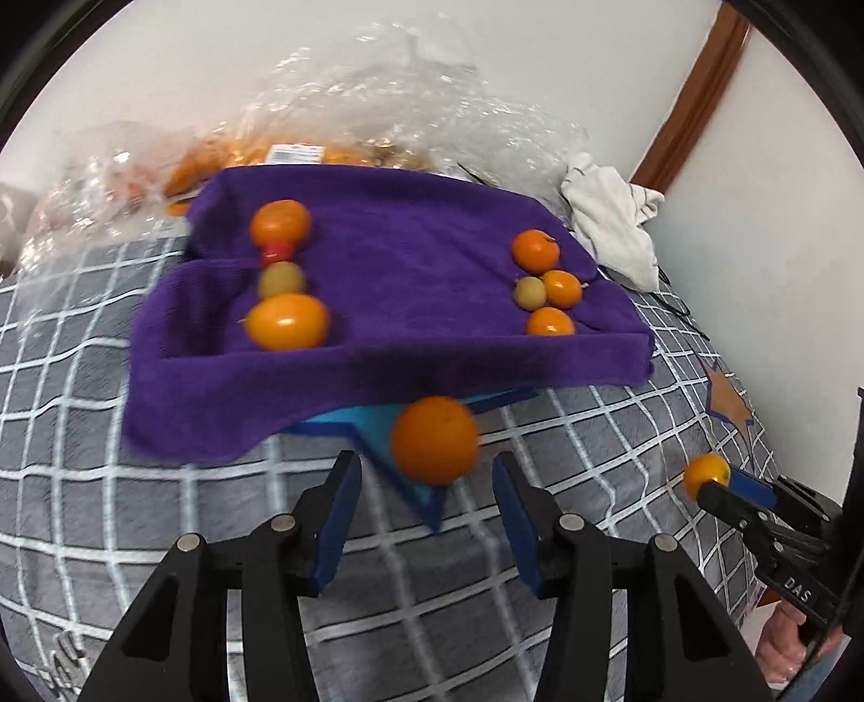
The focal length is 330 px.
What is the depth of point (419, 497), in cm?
14.6
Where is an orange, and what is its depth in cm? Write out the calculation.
Location: (436, 437)
Opposite edges: (421, 482), (449, 398)
Apparent size = √((449 − 421)² + (482 − 398)²) = 89 px
Physical size ≈ 3.9 cm
Distance = focal length × physical size ÷ apparent size = 330 × 3.9 ÷ 89 = 14.5 cm
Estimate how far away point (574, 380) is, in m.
0.213
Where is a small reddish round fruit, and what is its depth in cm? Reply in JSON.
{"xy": [535, 252], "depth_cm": 26.1}
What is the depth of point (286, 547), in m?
0.067
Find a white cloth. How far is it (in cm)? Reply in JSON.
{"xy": [610, 208], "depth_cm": 32.8}
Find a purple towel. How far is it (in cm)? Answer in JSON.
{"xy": [406, 257], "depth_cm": 23.9}
